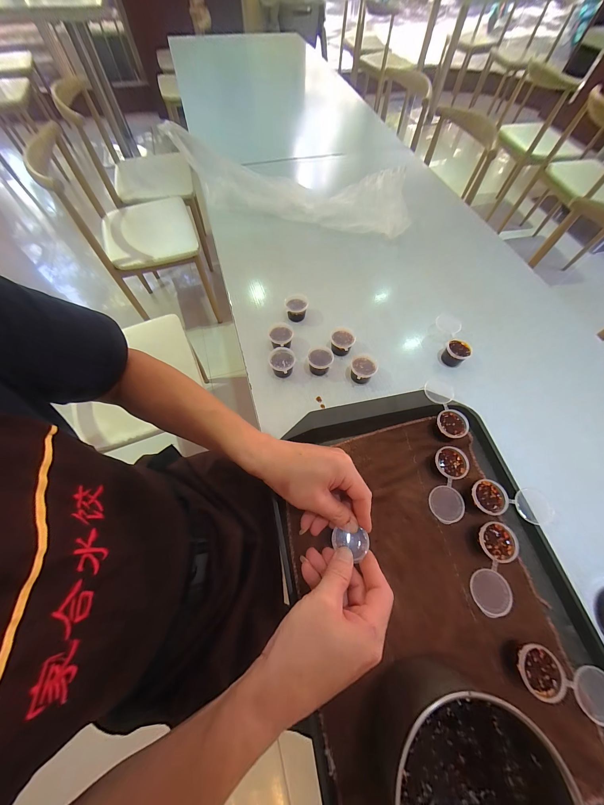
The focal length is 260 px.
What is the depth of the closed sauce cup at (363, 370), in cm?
40.5
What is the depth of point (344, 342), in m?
0.410
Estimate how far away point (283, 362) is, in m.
0.394
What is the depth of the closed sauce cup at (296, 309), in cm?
45.9
